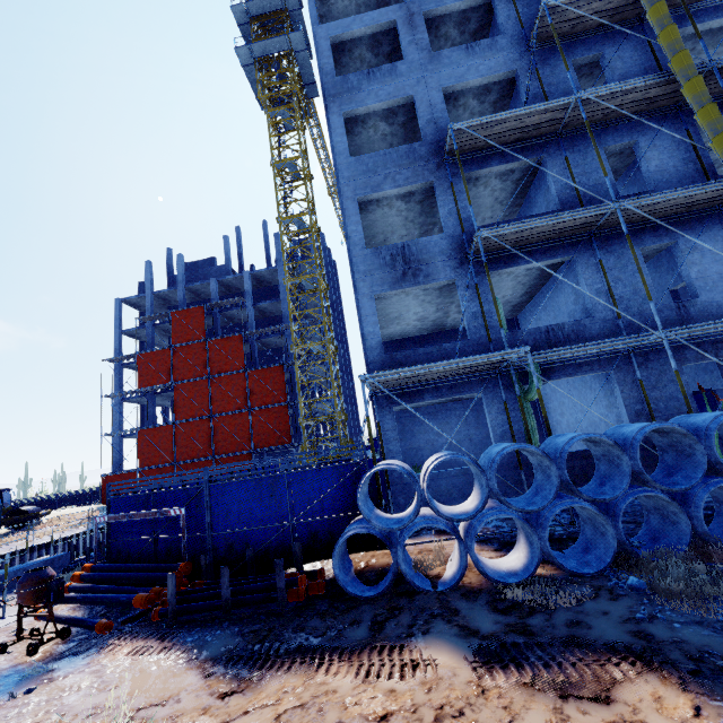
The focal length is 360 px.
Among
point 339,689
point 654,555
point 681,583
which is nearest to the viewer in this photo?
point 339,689

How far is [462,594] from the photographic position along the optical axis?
20.0 ft

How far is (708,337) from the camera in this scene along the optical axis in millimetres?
11078

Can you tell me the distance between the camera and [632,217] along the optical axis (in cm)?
1147

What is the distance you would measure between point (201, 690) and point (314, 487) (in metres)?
4.10

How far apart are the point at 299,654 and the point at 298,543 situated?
2.48 m

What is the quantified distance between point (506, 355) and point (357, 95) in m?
12.8

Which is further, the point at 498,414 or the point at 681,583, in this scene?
the point at 498,414

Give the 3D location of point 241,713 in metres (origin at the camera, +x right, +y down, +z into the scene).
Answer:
(-1.41, 4.14, 4.25)

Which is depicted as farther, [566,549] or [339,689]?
[566,549]

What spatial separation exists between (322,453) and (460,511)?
124ft

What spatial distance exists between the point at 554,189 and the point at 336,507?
12.8m

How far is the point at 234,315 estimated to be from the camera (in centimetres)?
4209

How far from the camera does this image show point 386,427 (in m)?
11.8

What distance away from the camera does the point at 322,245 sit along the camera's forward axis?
162ft

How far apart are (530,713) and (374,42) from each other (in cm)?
2212

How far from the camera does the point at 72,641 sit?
6.67 meters

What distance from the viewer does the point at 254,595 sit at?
22.0ft

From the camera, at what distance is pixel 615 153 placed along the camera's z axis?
14.2m

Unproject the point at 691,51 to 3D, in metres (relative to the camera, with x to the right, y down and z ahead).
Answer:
(13.60, -12.76, 14.88)

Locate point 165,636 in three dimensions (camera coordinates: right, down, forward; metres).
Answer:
(-3.34, 4.68, 6.15)

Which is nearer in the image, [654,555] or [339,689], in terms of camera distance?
[339,689]

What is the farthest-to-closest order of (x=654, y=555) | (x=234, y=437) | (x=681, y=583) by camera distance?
(x=234, y=437) → (x=654, y=555) → (x=681, y=583)
